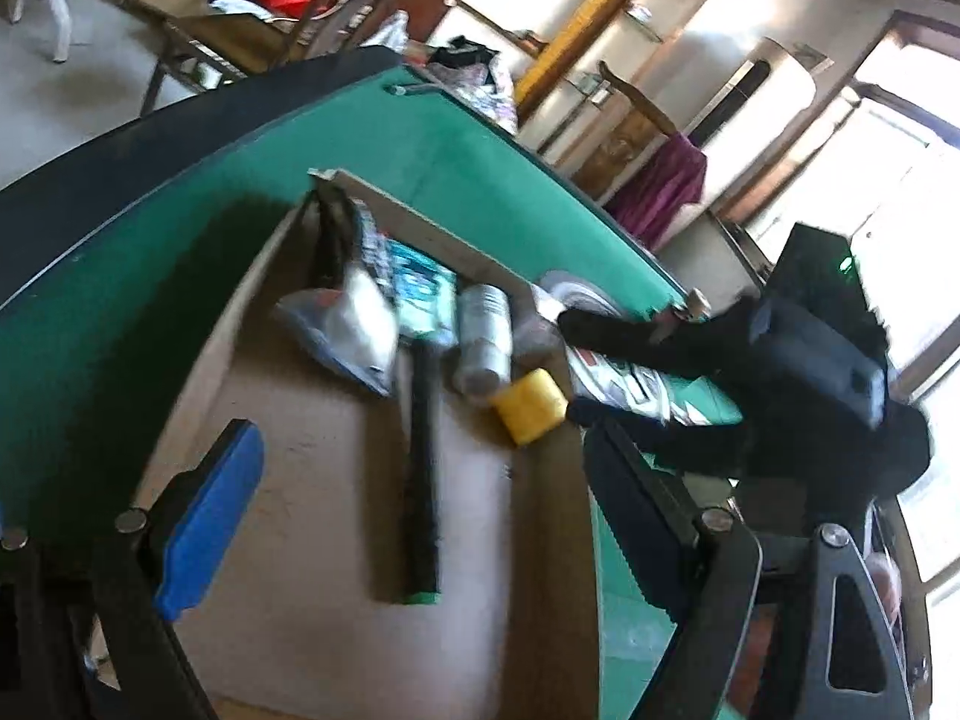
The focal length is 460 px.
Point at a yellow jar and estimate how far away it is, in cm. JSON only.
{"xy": [529, 409], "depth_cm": 26.4}
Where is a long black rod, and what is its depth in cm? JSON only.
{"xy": [423, 468], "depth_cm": 20.6}
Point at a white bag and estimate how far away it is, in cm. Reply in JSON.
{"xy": [352, 330], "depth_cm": 21.1}
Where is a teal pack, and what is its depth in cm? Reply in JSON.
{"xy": [423, 290], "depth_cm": 28.7}
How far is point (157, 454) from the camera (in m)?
0.123
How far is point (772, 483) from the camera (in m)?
0.131
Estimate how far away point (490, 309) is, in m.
0.298
